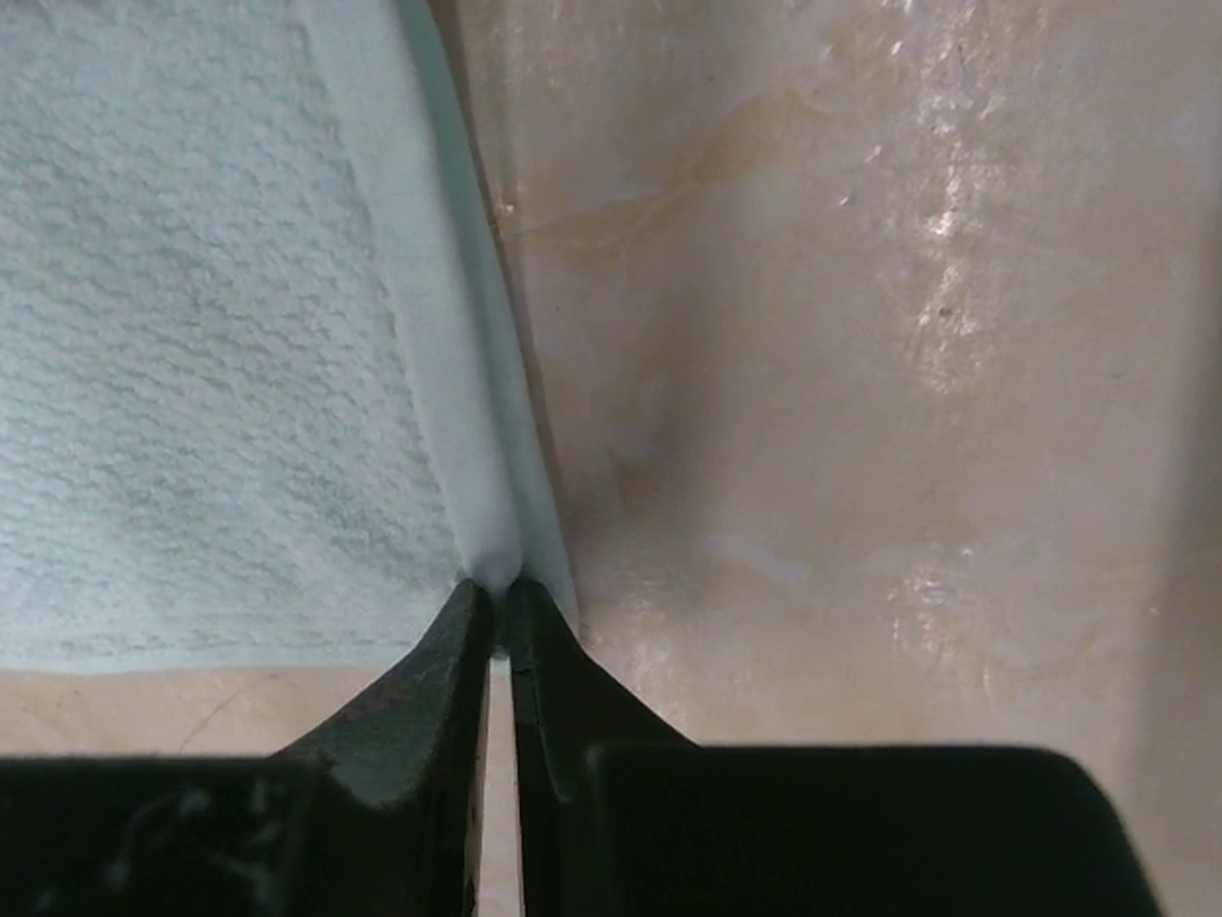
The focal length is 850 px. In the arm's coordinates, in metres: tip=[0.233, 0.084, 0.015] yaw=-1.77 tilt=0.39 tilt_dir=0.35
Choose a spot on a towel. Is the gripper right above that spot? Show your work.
Towel: at (113, 418)
Going straight down, the gripper lands at: (508, 587)
Offset right in the picture: about -0.068 m
Offset up in the picture: about 0.028 m
Picture right, in the arm's axes = (cos(yaw), sin(yaw)) = (cos(-1.77), sin(-1.77)) = (-0.198, -0.980)
Picture up, in the arm's axes = (-sin(yaw), cos(yaw)) = (0.980, -0.198)
Move = offset right * picture right + offset up * picture up = -0.068 * (-0.198, -0.980) + 0.028 * (0.980, -0.198) = (0.041, 0.061) m
Goal = tip + move = (0.233, 0.084) + (0.041, 0.061) = (0.274, 0.145) m
Length of the move = sqrt(0.041^2 + 0.061^2) = 0.073 m
Lined up (within 0.02 m)? 0.073 >= 0.02, so no
